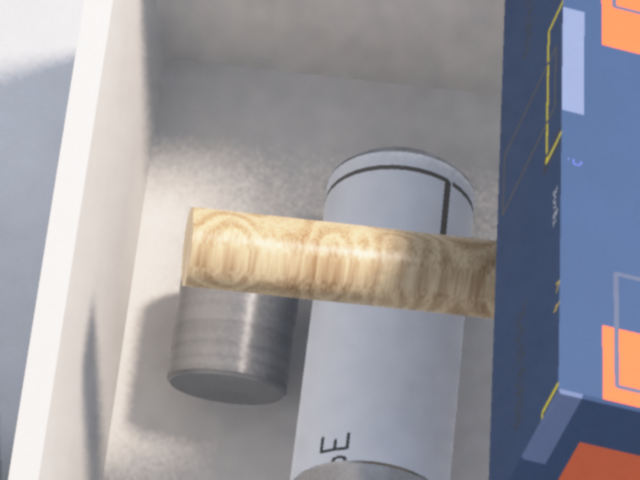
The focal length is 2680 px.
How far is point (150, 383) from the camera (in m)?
0.965
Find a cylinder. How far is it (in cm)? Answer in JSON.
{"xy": [232, 345], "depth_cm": 92.5}
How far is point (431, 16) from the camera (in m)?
0.934
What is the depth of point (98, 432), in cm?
92.4
